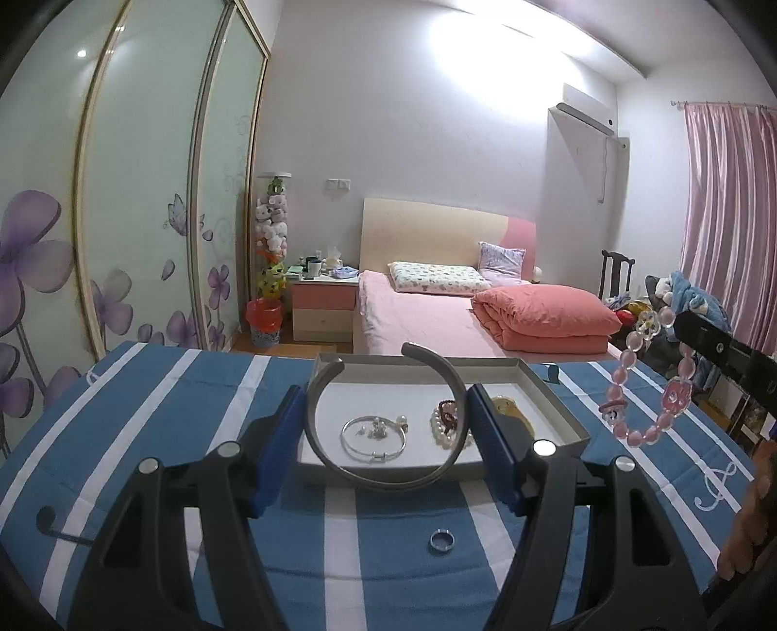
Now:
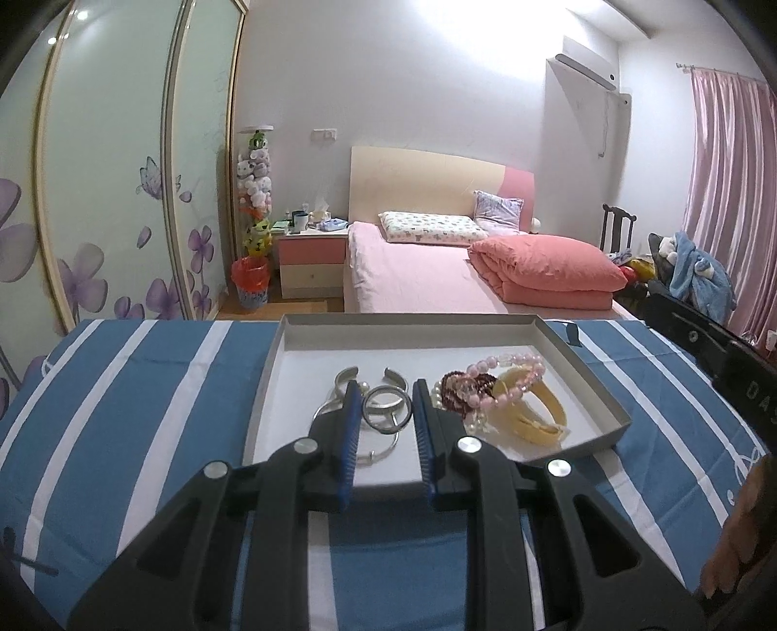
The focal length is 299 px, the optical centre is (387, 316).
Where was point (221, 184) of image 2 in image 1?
[240, 227]
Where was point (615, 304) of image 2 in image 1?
[610, 346]
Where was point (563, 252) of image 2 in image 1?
[560, 300]
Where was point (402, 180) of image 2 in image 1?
[410, 232]
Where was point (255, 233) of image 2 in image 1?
[270, 275]
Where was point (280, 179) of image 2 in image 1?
[295, 226]
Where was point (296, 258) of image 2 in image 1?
[308, 302]
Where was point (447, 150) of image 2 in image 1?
[453, 202]
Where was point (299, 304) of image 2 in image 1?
[310, 346]
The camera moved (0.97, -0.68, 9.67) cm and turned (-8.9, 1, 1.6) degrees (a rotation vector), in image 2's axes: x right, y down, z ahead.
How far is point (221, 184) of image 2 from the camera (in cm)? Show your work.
In image 1: (240, 227)
Lens distortion: too large to triangulate
Depth by eye ≈ 165.6 cm
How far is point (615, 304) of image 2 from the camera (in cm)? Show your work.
In image 1: (610, 346)
Lens distortion: too large to triangulate
Depth by eye ≈ 128.9 cm
